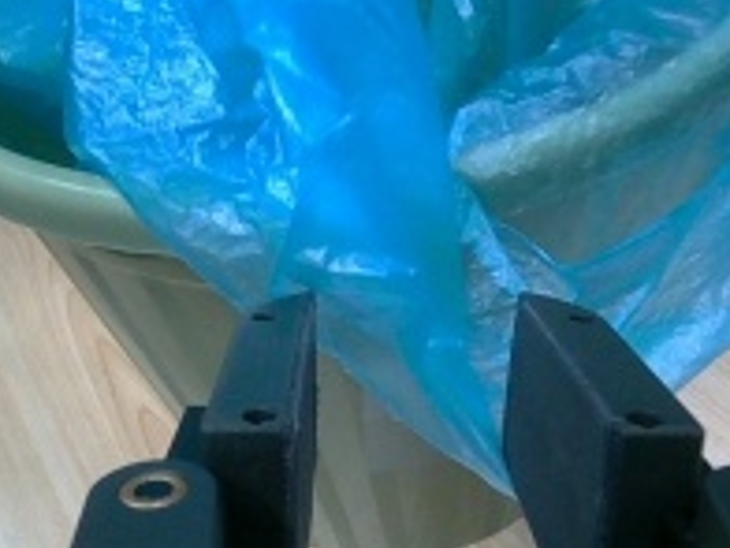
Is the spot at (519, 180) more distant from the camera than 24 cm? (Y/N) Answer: N.
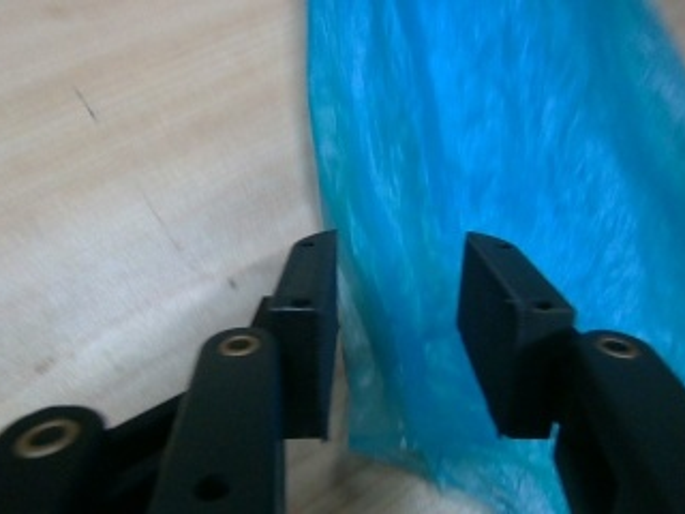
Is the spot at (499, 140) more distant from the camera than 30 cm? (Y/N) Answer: N.
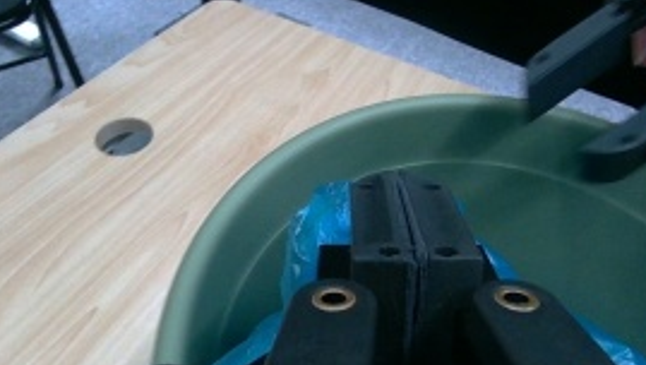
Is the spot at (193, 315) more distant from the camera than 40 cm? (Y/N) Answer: N.
